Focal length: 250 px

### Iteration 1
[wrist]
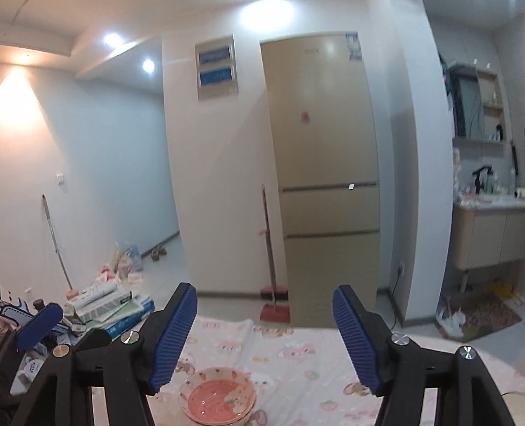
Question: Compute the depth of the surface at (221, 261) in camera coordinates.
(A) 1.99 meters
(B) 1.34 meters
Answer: (A) 1.99 meters


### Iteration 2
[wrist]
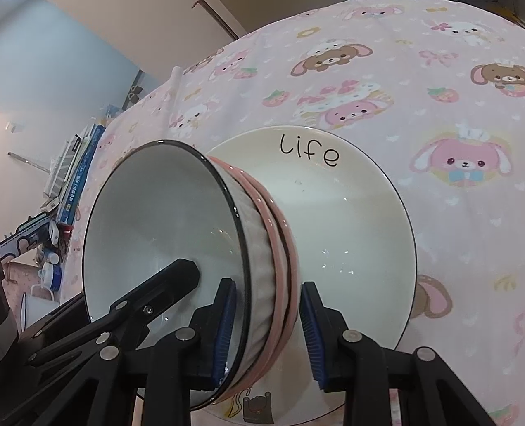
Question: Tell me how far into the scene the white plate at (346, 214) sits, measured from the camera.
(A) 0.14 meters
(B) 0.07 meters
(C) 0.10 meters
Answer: (A) 0.14 meters

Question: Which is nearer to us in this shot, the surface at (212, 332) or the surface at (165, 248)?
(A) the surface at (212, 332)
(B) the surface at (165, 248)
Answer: (A) the surface at (212, 332)

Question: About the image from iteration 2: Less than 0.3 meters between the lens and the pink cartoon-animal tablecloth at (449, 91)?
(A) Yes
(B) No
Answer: (A) Yes

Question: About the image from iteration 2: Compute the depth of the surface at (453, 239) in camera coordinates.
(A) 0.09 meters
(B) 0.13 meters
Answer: (B) 0.13 meters

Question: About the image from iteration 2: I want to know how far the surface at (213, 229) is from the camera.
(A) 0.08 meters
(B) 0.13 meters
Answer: (B) 0.13 meters

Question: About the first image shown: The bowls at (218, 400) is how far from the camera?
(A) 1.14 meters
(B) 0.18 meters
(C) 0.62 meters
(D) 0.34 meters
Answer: (D) 0.34 meters

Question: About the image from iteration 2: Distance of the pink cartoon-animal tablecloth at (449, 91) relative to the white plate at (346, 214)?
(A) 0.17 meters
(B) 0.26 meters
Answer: (A) 0.17 meters

